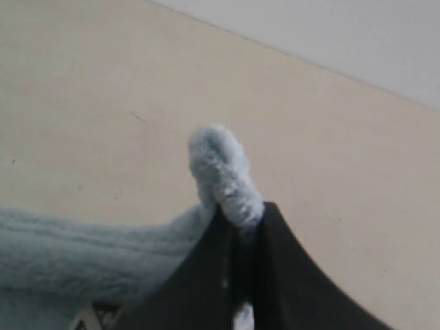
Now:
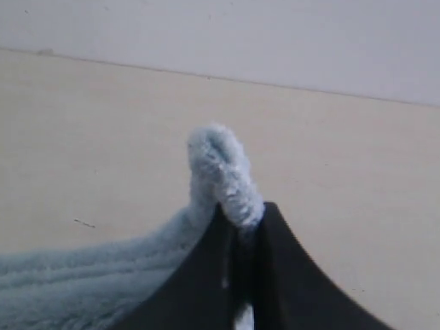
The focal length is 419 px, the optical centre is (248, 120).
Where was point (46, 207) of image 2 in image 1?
[116, 93]
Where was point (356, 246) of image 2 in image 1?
[347, 183]
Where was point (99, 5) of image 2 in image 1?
out of view
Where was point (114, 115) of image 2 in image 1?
[175, 42]
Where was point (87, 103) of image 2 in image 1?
[155, 27]
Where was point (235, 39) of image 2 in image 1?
[287, 2]
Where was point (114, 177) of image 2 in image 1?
[169, 86]
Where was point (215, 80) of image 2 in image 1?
[259, 36]
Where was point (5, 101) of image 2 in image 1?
[92, 10]
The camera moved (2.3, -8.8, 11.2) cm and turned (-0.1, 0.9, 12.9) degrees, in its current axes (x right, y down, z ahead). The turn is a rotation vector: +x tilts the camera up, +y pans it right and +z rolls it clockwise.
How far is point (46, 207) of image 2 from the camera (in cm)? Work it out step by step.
Match in image 1: (116, 93)
Lens distortion: small
Without the rotation = (116, 93) rotated by (0.1, -0.9, -12.9) degrees = (106, 123)
Parallax in y = 123 − 207 = -84 px
Pixels from centre = 123 − 120 = 3 px
Depth = (focal length × move down − pixels from centre × move ahead) ÷ parallax = (419 × (-8.8) − 3 × 11.2) ÷ (-84) = (-3687.2 − 33.6) ÷ (-84) = -3720.8 ÷ (-84) = 44.3 cm
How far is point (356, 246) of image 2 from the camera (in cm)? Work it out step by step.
Match in image 1: (347, 183)
Lens distortion: small
Without the rotation = (347, 183) rotated by (0.1, -0.9, -12.9) degrees = (352, 159)
Parallax in y = 159 − 246 = -87 px
Pixels from centre = 159 − 120 = 39 px
Depth = (focal length × move down − pixels from centre × move ahead) ÷ parallax = (419 × (-8.8) − 39 × 11.2) ÷ (-87) = (-3687.2 − 436.8) ÷ (-87) = -4124 ÷ (-87) = 47.4 cm
